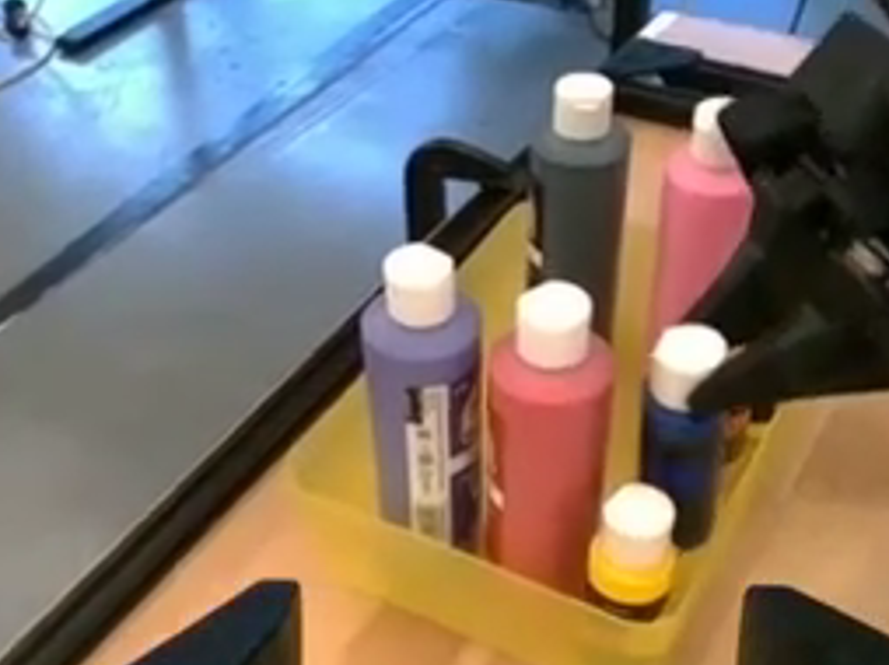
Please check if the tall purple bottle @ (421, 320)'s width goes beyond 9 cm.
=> no
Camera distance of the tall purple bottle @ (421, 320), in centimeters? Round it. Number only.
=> 44
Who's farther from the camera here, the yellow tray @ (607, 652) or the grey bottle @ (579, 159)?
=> grey bottle
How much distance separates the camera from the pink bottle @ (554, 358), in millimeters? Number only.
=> 420
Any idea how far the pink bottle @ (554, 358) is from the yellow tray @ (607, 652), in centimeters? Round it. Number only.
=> 13
